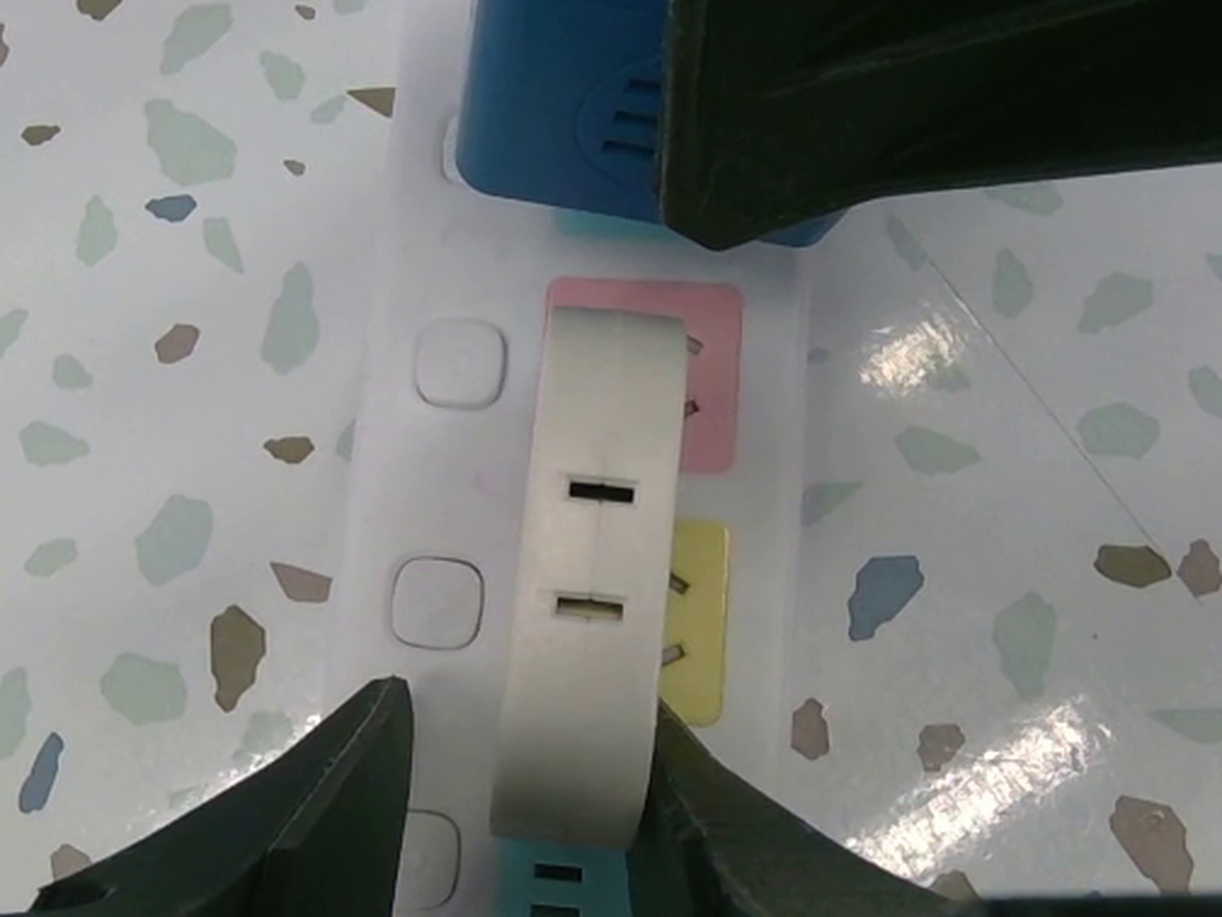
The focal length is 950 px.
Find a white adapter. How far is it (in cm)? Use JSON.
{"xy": [578, 721], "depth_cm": 9.9}
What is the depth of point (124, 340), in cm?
20.3
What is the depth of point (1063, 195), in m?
0.19
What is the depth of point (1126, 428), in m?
0.18
